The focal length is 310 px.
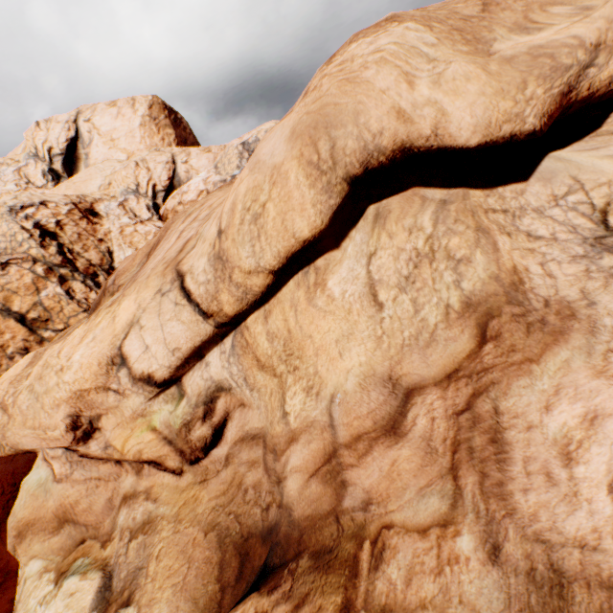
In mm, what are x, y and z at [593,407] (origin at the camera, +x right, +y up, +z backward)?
(4314, -1520, -4609)

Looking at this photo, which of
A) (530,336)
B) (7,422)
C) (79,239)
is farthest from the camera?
(79,239)

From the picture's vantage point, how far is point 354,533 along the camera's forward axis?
6.01 m

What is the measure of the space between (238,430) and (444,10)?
10.3m

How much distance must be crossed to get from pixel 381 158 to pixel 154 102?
72962 millimetres

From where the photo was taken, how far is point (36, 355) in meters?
7.82

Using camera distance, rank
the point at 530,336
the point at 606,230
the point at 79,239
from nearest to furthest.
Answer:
the point at 530,336
the point at 606,230
the point at 79,239

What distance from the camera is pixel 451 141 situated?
5578mm

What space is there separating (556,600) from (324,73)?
33.1ft

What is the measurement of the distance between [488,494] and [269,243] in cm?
611

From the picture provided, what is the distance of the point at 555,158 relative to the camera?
651 centimetres

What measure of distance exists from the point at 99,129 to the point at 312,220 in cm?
7607

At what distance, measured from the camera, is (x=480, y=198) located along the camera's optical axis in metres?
6.40

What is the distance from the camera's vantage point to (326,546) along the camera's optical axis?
20.2 feet

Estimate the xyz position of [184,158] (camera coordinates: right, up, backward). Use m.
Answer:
(-16.17, 19.60, -40.59)

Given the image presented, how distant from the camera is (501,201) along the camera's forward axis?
6.44 meters

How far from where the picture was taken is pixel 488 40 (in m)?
5.94

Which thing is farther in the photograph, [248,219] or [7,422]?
[7,422]

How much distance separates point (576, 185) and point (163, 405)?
406 inches

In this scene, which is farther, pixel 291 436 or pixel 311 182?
pixel 291 436

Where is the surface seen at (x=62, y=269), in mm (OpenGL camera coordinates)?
(-23561, 3564, -29625)

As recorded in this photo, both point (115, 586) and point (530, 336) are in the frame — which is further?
point (115, 586)

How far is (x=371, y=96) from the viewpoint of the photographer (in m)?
5.66
